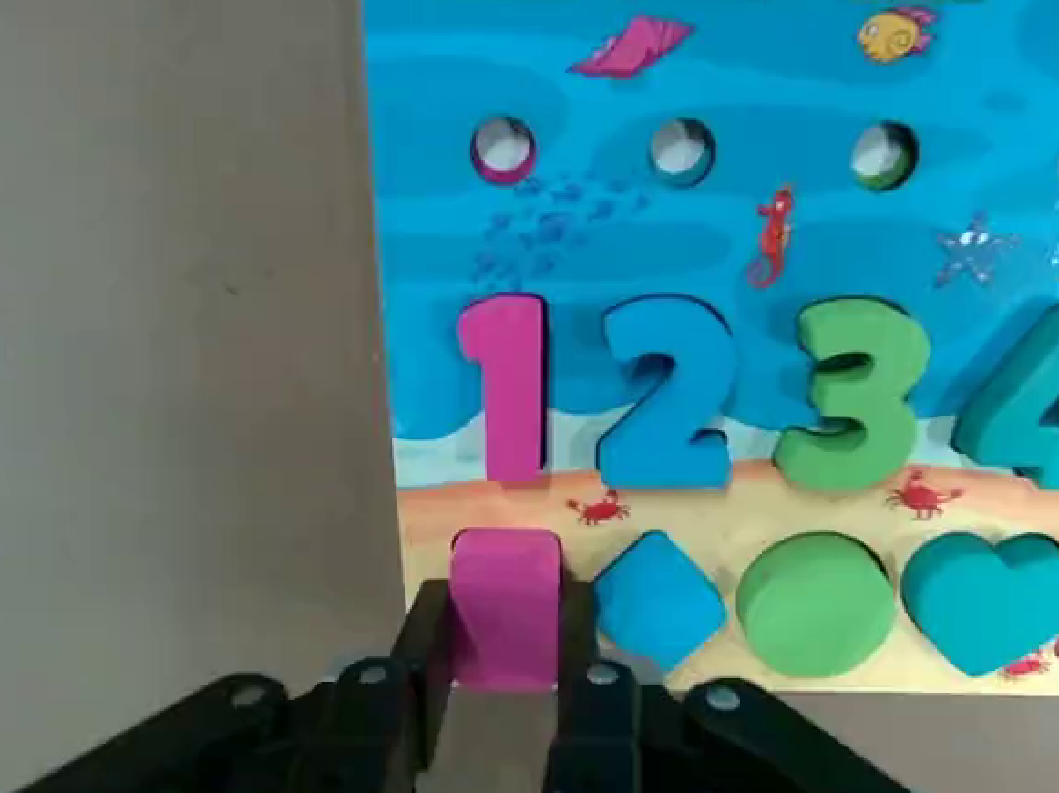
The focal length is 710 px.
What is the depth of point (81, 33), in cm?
12.8
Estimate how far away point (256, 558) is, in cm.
16.5
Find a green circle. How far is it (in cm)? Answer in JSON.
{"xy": [819, 595], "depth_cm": 14.8}
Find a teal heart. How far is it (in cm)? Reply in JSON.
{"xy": [990, 598], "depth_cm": 14.7}
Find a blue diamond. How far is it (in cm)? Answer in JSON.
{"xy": [662, 598], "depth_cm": 14.8}
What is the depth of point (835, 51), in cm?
11.8
